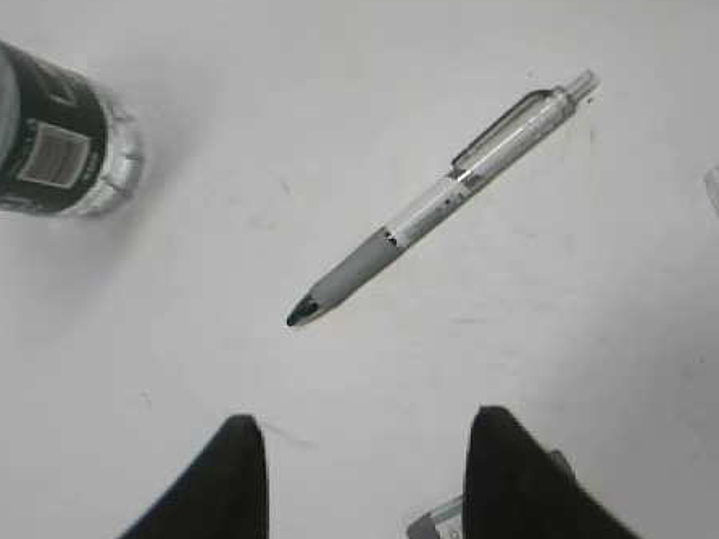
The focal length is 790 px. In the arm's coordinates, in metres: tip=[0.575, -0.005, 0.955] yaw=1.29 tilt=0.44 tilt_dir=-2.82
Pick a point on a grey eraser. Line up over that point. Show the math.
Grey eraser: pixel (429, 531)
Spot straight below the gripper: (481, 342)
Error right in the picture ≈ -0.018 m
Error up in the picture ≈ -0.069 m
Picture right, in the arm's axes = (cos(yaw), sin(yaw)) = (cos(1.29), sin(1.29)) = (0.277, 0.961)
Picture up, in the arm's axes = (-sin(yaw), cos(yaw)) = (-0.961, 0.277)
Move = error right * picture right + error up * picture up = -0.018 * (0.277, 0.961) + (-0.069) * (-0.961, 0.277) = (0.061, -0.036) m
New position = tip + move = (0.575, -0.005) + (0.061, -0.036) = (0.636, -0.041) m
Distance to move = sqrt(0.061^2 + (-0.036)^2) = 0.071 m
Lined up before the move (within 0.02 m)? 0.071 >= 0.02, so no
